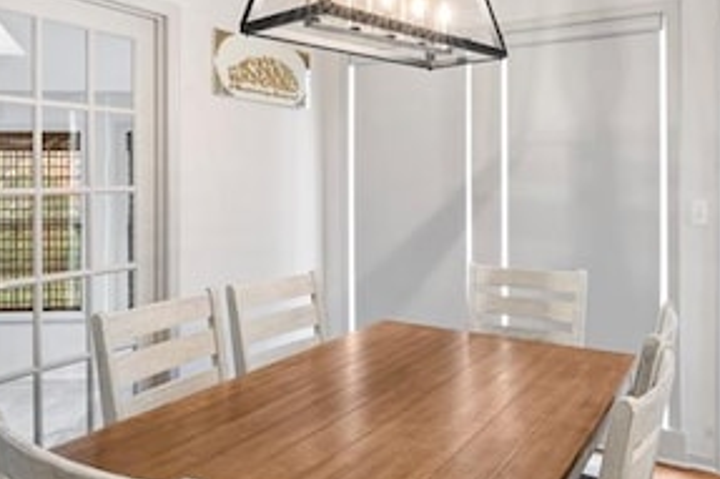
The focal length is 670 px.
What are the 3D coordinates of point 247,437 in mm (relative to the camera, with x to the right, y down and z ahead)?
(-249, 423, 1478)

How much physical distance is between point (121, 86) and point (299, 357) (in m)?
1.51

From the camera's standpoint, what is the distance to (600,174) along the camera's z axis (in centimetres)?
330

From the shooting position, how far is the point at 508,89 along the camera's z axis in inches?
138

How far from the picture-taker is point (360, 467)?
1326 millimetres

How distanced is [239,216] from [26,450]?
2.62 metres

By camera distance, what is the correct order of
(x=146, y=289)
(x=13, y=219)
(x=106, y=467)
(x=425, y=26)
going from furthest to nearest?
1. (x=146, y=289)
2. (x=13, y=219)
3. (x=425, y=26)
4. (x=106, y=467)

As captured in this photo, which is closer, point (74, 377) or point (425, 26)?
point (425, 26)

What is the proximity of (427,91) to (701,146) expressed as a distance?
140 cm

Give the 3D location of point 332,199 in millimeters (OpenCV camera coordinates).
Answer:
(-180, -261, 4083)

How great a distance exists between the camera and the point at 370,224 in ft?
13.1

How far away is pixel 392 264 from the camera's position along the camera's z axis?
395 centimetres

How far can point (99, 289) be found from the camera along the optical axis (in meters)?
2.76

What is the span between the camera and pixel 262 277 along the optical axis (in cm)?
361

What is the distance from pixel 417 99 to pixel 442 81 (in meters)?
0.18

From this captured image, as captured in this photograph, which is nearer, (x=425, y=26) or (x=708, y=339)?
(x=425, y=26)

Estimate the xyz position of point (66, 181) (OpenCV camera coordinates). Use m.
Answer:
(-1.18, -0.24, 2.60)

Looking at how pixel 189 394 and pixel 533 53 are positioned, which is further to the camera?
pixel 533 53

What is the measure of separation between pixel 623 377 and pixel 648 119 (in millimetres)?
1691

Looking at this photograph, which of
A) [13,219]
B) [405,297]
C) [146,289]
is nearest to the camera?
[13,219]

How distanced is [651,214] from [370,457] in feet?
7.71

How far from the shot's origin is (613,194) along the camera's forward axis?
3.29 meters

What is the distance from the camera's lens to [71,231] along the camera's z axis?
263cm
